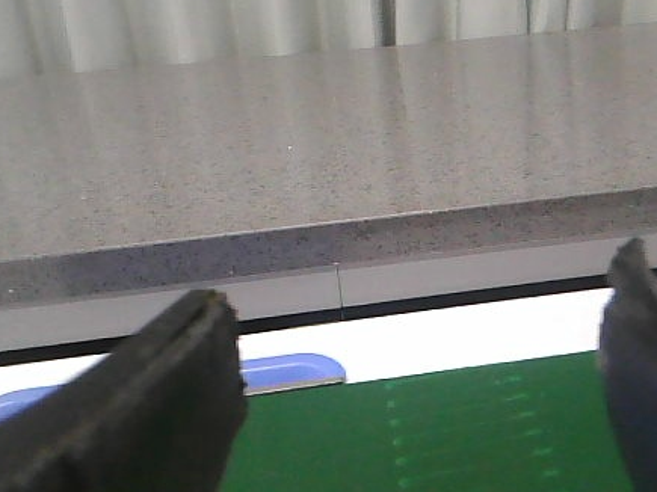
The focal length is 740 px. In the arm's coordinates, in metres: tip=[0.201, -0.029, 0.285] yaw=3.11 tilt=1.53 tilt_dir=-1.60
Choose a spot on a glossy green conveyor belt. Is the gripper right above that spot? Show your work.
Glossy green conveyor belt: pixel (478, 458)
Where the gripper would land: below the image
Error right in the image ≈ 0.026 m
Error up in the image ≈ 0.205 m
Image right, in the arm's axes = (cos(yaw), sin(yaw)) = (cos(3.11), sin(3.11)) = (-1.000, 0.032)
Image up, in the arm's axes = (-sin(yaw), cos(yaw)) = (-0.032, -1.000)
Move = error right · image right + error up · image up = 0.026 · (-1.000, 0.032) + 0.205 · (-0.032, -1.000) = (-0.033, -0.204) m
Target = tip + move = (0.201, -0.029) + (-0.033, -0.204) = (0.168, -0.233) m
Length of the move = √((-0.033)² + (-0.204)²) = 0.207 m
Lined up (within 0.02 m)? 0.207 ≥ 0.02, so no
